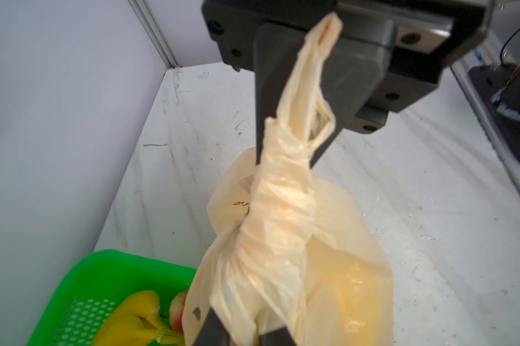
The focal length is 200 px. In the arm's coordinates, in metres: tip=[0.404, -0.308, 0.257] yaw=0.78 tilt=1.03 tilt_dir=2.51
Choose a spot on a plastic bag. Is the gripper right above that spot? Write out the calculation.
Plastic bag: at (294, 268)
Going straight down, the gripper lands at: (244, 285)
Error right in the picture ≈ 0.025 m
Error up in the picture ≈ 0.003 m
Picture right, in the arm's axes = (cos(yaw), sin(yaw)) = (cos(0.78), sin(0.78)) = (0.711, 0.703)
Picture up, in the arm's axes = (-sin(yaw), cos(yaw)) = (-0.703, 0.711)
Move = error right × picture right + error up × picture up = 0.025 × (0.711, 0.703) + 0.003 × (-0.703, 0.711) = (0.016, 0.020) m
Target = tip + move = (0.404, -0.308) + (0.016, 0.020) = (0.420, -0.288) m
Distance to move = √(0.016² + 0.020²) = 0.026 m
Lined up (within 0.02 m)? 0.026 ≥ 0.02, so no
